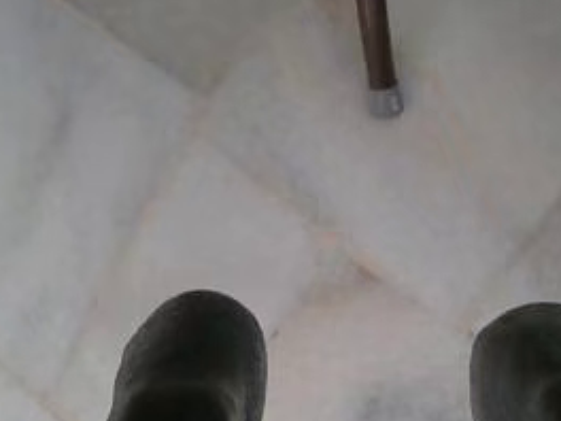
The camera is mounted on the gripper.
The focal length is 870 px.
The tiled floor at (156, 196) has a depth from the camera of 70.1 centimetres.
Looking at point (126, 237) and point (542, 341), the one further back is point (126, 237).
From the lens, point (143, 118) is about 71.3 centimetres away.
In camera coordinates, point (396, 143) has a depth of 66.6 centimetres.
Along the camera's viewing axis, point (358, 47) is 68.5 centimetres out.
